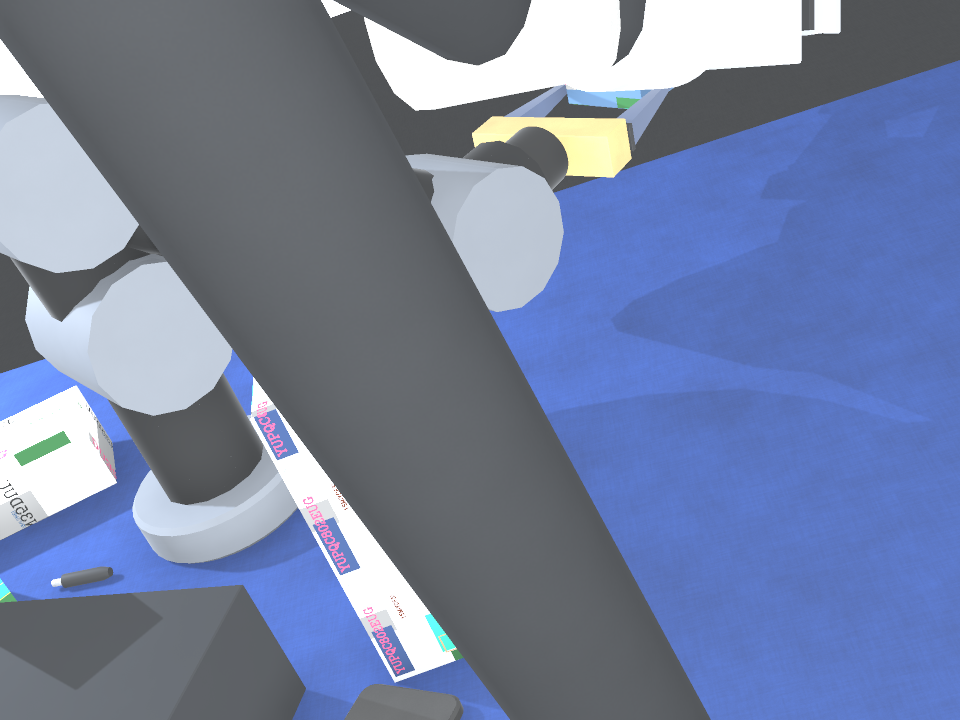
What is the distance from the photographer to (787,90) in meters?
2.94

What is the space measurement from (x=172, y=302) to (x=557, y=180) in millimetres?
334

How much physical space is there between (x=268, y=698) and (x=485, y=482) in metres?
0.46

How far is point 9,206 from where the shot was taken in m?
0.72

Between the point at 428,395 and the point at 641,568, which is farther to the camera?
the point at 641,568

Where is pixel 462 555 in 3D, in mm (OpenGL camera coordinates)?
(-4, -48, -296)

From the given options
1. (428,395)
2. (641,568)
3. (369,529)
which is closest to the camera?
(428,395)

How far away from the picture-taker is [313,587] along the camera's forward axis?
814mm

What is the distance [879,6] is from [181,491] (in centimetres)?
281.0

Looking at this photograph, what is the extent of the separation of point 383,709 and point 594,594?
396mm

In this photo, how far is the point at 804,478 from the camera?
2.420ft

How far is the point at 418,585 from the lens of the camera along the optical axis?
0.32 m

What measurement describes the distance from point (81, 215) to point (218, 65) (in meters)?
0.58

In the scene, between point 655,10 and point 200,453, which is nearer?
point 655,10

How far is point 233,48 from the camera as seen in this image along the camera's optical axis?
0.695 ft

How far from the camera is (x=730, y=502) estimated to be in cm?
74.2

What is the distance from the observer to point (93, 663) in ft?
2.21

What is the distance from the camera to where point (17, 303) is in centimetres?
355.0

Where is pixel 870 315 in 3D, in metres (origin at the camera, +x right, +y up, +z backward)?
(0.274, 0.031, -0.852)

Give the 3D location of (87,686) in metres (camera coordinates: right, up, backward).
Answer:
(-0.214, -0.178, -0.660)

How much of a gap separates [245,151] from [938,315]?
0.70m

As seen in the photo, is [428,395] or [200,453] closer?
[428,395]

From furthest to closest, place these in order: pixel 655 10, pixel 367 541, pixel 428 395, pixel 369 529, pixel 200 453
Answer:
pixel 200 453
pixel 367 541
pixel 655 10
pixel 369 529
pixel 428 395
